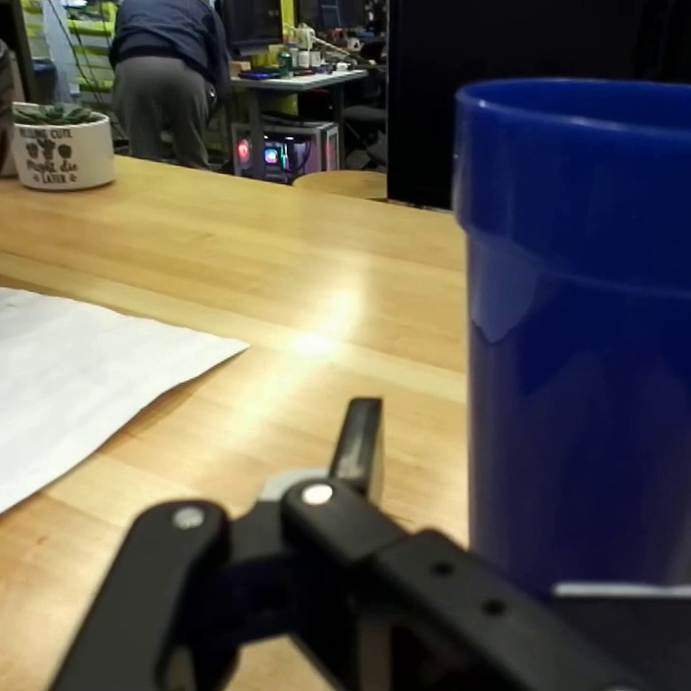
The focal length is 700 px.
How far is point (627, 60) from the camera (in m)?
1.03
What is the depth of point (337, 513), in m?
0.11
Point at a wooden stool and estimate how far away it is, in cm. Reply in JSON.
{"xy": [351, 180], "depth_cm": 212.4}
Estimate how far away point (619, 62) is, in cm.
103.5
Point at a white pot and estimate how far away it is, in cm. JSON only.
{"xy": [60, 154], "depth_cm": 62.6}
